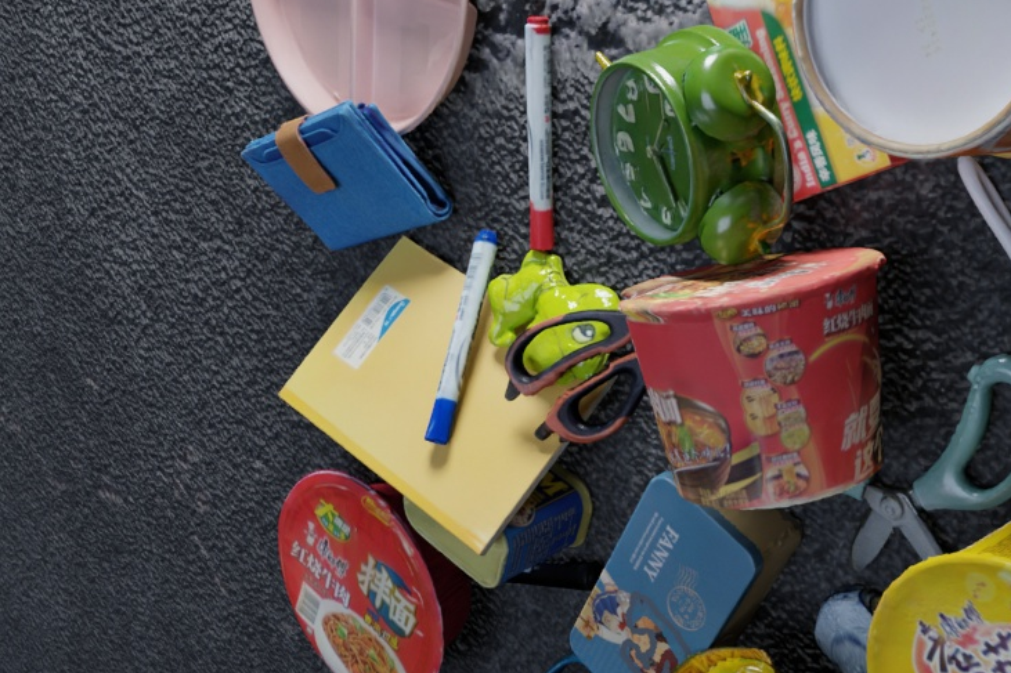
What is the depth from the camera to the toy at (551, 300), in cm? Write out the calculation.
Edges: (557, 255), (557, 384)
True size across the line of sight ≈ 8.3 cm
Size in the image = 384 - 255 = 129 px
Focal length ≈ 1270 px
Depth = focal length * true size / size in the image = 1270 * 8.3 / 129 = 81.7 cm
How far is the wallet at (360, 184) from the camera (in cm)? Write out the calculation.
Edges: (242, 152), (452, 210)
True size across the line of sight ≈ 15.2 cm
Size in the image = sqrt((452 - 242)^2 + (210 - 152)^2) = 218 px
Depth = focal length * true size / size in the image = 1270 * 15.2 / 218 = 88.6 cm
